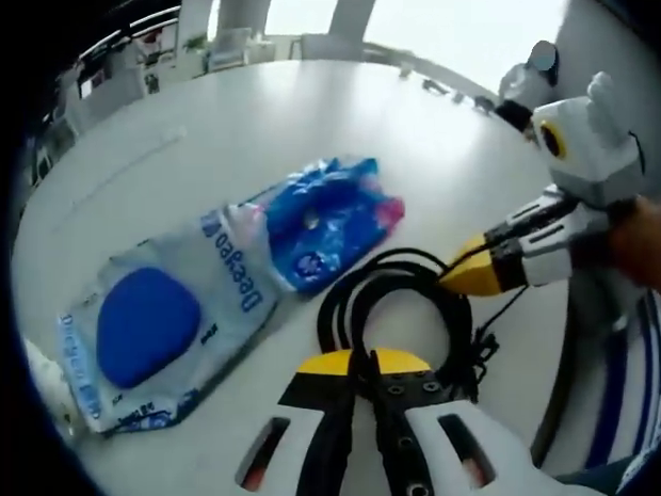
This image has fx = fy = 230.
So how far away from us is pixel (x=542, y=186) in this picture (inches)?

About 15.5 inches

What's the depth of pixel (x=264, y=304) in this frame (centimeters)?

About 13.2 centimeters

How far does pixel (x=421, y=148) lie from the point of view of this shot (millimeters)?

About 322 millimeters

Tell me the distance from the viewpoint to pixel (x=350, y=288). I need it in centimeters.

About 15.8 centimeters

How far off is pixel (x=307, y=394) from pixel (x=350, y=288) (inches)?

About 3.7 inches

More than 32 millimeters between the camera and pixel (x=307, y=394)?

Yes

